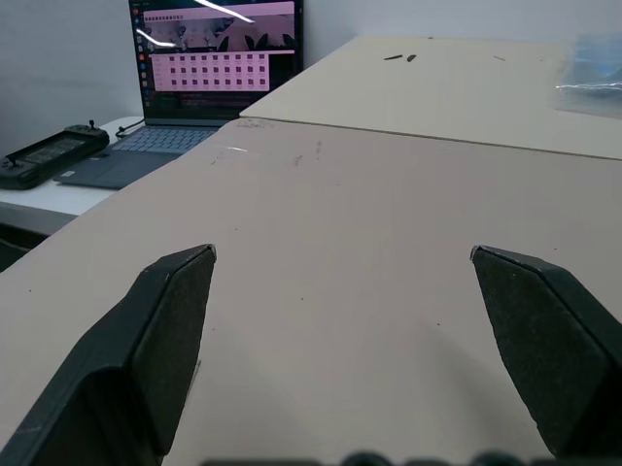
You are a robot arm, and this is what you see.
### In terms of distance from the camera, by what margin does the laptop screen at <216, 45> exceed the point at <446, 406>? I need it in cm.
58.2

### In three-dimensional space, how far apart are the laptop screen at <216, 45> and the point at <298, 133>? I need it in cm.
48.9

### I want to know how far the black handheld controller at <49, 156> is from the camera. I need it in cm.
61.3

